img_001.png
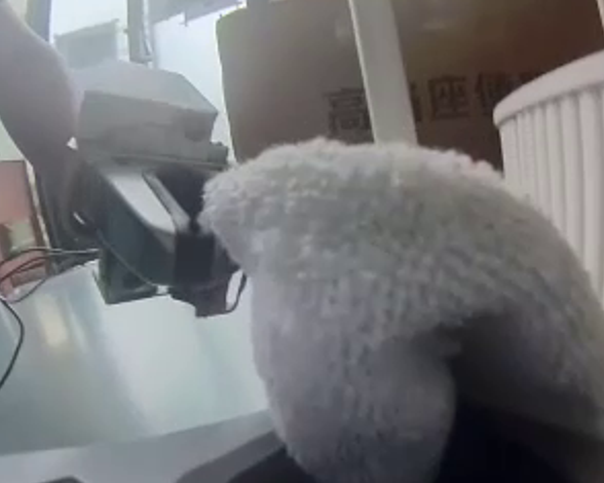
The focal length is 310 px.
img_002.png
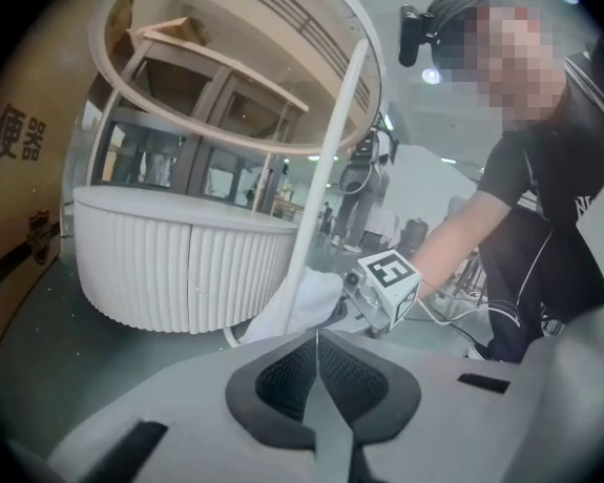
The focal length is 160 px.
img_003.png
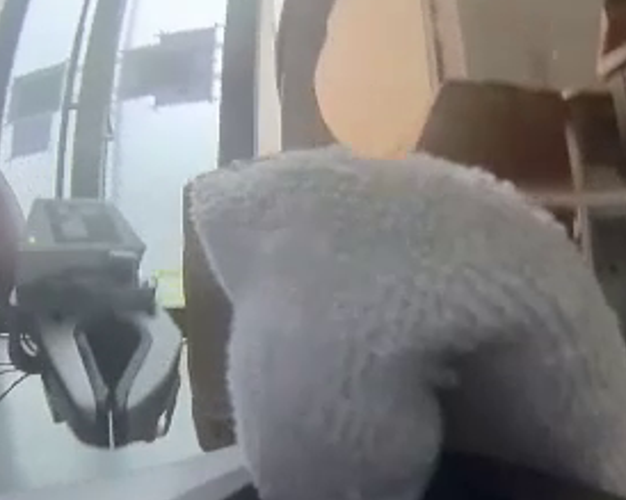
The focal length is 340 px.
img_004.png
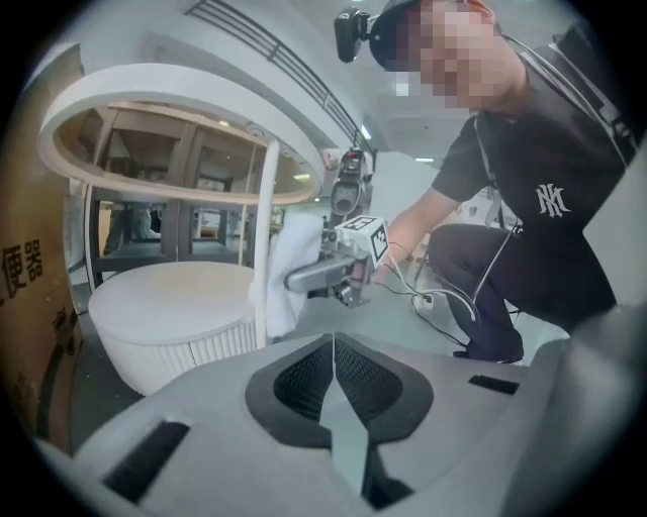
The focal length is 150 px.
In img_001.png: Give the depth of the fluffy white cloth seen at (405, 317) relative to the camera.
60 millimeters
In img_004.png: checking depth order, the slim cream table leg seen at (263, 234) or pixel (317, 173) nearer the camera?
the slim cream table leg seen at (263, 234)
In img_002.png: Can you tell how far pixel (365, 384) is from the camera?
54 millimeters
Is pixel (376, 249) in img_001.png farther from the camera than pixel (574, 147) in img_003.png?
no
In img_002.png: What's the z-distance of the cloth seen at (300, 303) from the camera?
145 millimeters
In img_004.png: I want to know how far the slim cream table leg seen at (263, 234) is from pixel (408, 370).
158 millimeters
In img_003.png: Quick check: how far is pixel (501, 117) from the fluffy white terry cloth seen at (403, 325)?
705 millimeters
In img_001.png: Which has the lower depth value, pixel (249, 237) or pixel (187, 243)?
pixel (249, 237)
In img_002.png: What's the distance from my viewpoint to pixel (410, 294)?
172 millimeters
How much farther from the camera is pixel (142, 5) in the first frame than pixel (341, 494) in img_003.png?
1495 millimeters
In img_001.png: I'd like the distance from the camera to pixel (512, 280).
55 millimeters
